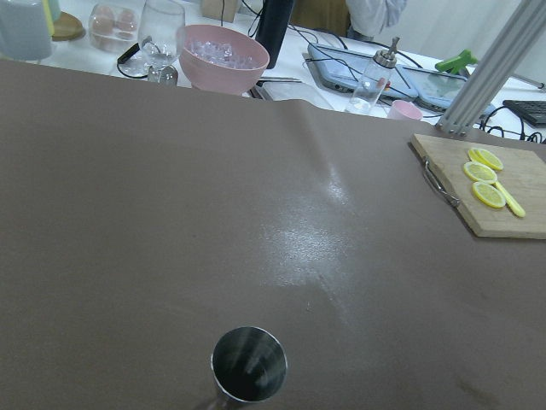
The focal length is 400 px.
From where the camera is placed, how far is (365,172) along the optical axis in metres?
0.637

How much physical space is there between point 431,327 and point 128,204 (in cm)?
37.1

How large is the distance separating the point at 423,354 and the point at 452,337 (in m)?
0.053

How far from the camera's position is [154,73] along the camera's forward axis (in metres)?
0.743

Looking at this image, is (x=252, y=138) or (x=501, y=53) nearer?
(x=252, y=138)

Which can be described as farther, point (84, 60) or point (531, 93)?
point (531, 93)

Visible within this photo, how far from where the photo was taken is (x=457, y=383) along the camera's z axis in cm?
40.8

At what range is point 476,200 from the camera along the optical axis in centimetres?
64.1

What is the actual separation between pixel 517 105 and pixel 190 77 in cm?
116.5

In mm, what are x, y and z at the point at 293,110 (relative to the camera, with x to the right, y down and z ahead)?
(36, -170, 698)

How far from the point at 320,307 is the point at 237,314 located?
0.092m

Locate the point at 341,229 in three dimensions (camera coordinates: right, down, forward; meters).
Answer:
(0.090, 0.029, 0.524)

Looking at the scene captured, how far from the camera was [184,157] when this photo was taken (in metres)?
0.533

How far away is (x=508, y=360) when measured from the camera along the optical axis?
0.450 metres

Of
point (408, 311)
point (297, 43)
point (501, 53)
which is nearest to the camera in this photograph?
point (408, 311)

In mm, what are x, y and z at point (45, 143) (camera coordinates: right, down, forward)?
(-274, -77, 476)

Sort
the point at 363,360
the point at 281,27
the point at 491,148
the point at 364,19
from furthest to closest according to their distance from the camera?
the point at 364,19
the point at 281,27
the point at 491,148
the point at 363,360

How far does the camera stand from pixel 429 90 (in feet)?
3.908

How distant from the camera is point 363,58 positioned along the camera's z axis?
1208 mm

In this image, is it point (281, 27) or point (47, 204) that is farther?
point (281, 27)

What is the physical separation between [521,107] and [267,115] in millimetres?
1127

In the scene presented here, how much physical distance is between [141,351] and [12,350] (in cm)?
9.7

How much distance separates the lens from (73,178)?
451 millimetres
